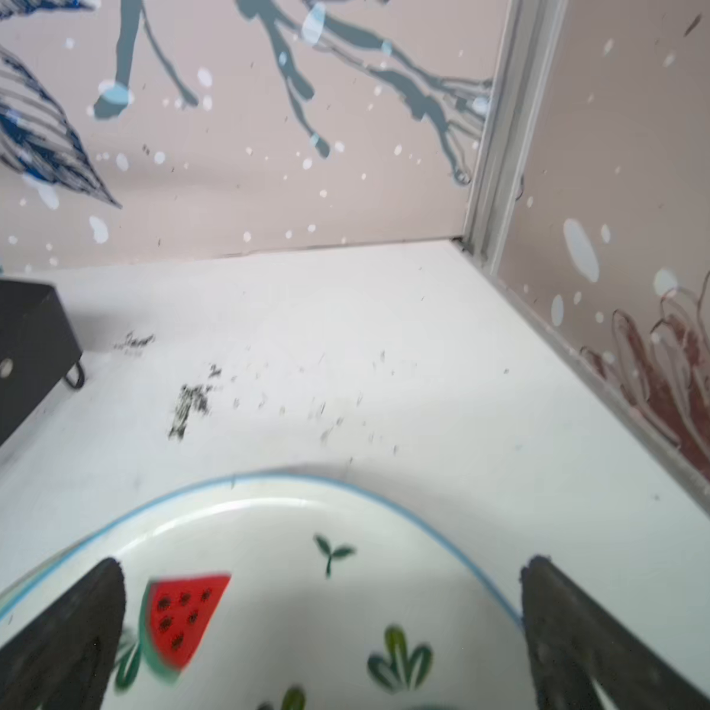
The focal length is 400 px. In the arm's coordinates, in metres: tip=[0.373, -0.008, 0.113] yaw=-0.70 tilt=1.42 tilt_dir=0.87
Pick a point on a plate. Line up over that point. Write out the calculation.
Plate: pixel (300, 597)
Going straight down, the gripper lands at: (321, 692)
Offset right in the image ≈ -0.008 m
Offset up in the image ≈ 0.027 m
Image right, in the arm's axes = (cos(yaw), sin(yaw)) = (cos(-0.70), sin(-0.70)) = (0.765, -0.644)
Image up, in the arm's axes = (-sin(yaw), cos(yaw)) = (0.644, 0.765)
Move = offset right * image right + offset up * image up = -0.008 * (0.765, -0.644) + 0.027 * (0.644, 0.765) = (0.011, 0.026) m
Goal = tip + move = (0.373, -0.008) + (0.011, 0.026) = (0.384, 0.018) m
Length of the move = sqrt(0.011^2 + 0.026^2) = 0.028 m
Lined up before the move (within 0.02 m)? 0.028 >= 0.02, so no
